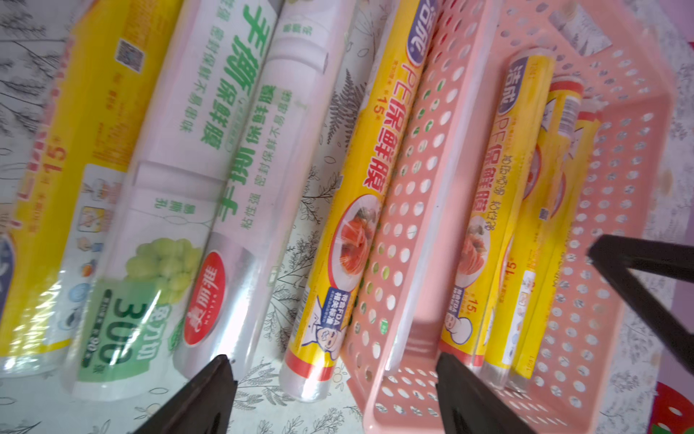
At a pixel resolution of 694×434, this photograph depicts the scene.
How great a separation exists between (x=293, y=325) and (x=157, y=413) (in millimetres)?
141

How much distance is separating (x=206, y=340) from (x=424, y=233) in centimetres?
14.3

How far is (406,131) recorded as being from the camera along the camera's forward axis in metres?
0.203

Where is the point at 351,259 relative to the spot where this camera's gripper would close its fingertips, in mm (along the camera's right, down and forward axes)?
(9, -25, 84)

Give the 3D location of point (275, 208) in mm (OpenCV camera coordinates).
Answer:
(-41, -8, 154)

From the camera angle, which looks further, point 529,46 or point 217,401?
point 529,46

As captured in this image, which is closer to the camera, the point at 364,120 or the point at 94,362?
the point at 94,362

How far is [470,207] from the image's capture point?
25.9 cm

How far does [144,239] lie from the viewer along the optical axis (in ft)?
0.410

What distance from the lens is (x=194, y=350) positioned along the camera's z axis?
14.0cm

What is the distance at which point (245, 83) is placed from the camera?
0.469ft

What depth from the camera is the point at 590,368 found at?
0.781 feet

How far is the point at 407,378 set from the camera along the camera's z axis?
0.634 ft

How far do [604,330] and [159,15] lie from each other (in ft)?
1.401

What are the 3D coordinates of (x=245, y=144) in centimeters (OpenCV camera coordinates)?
(-5.6, -4.4, 14.4)

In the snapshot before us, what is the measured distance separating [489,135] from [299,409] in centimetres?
31.5

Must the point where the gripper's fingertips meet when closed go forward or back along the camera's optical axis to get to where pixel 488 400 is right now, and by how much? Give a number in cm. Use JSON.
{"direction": "back", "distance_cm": 2.7}

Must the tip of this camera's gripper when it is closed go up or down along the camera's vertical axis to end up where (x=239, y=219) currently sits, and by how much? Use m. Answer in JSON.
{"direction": "up", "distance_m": 0.052}

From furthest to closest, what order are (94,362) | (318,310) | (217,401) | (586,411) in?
(586,411), (318,310), (94,362), (217,401)

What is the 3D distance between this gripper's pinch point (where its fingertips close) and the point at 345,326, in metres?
0.090

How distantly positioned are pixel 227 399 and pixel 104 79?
0.509 ft

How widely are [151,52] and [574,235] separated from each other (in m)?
0.413

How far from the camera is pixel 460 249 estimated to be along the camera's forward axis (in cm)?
25.7

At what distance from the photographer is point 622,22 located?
211 mm

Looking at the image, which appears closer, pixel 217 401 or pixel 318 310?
pixel 217 401

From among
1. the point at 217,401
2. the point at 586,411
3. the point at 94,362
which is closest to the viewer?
the point at 217,401

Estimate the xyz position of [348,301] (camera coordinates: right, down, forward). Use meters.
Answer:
(0.006, 0.054, 0.181)
